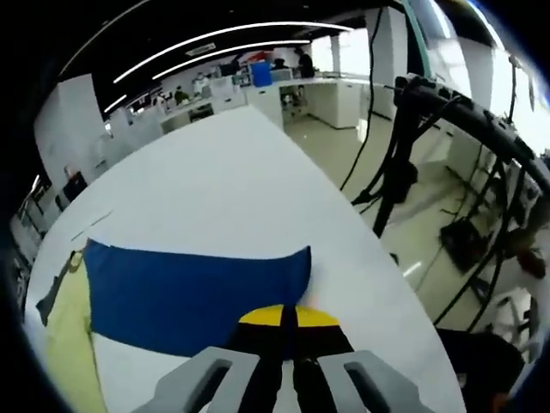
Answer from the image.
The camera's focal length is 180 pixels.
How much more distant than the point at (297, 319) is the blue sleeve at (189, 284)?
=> About 5.2 cm
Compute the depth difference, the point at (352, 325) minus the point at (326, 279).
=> About -2.9 cm
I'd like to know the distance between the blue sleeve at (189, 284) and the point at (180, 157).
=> About 36.4 cm
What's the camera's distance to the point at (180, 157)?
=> About 37.8 cm
